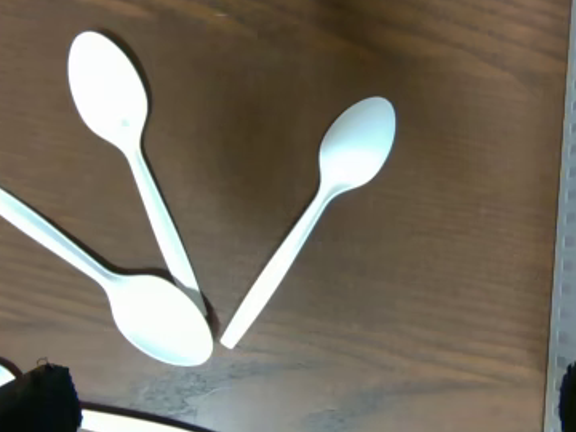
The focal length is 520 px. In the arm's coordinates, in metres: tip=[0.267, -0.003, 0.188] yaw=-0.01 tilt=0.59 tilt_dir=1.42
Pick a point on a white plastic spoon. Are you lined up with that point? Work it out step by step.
White plastic spoon: at (357, 144)
Spot straight below the gripper: (275, 313)
Gap right in the image ≈ 0.045 m
Gap up in the image ≈ 0.096 m
Image right, in the arm's axes = (cos(yaw), sin(yaw)) = (cos(-0.01), sin(-0.01)) = (1.000, -0.010)
Image up, in the arm's axes = (-sin(yaw), cos(yaw)) = (0.010, 1.000)
Move = gap right · image right + gap up · image up = 0.045 · (1.000, -0.010) + 0.096 · (0.010, 1.000) = (0.046, 0.096) m
Goal = tip + move = (0.267, -0.003) + (0.046, 0.096) = (0.313, 0.093) m
Distance to move = √(0.046² + 0.096²) = 0.106 m
Lined up (within 0.02 m)? 0.106 ≥ 0.02, so no
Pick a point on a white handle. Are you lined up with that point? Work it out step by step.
White handle: at (5, 204)
Spot straight below the gripper: (275, 313)
Gap right in the image ≈ -0.151 m
Gap up in the image ≈ 0.057 m
Image right, in the arm's axes = (cos(yaw), sin(yaw)) = (cos(-0.01), sin(-0.01)) = (1.000, -0.010)
Image up, in the arm's axes = (-sin(yaw), cos(yaw)) = (0.010, 1.000)
Move = gap right · image right + gap up · image up = -0.151 · (1.000, -0.010) + 0.057 · (0.010, 1.000) = (-0.150, 0.059) m
Goal = tip + move = (0.267, -0.003) + (-0.150, 0.059) = (0.117, 0.056) m
Distance to move = √((-0.150)² + 0.059²) = 0.161 m
Lined up (within 0.02 m)? 0.161 ≥ 0.02, so no
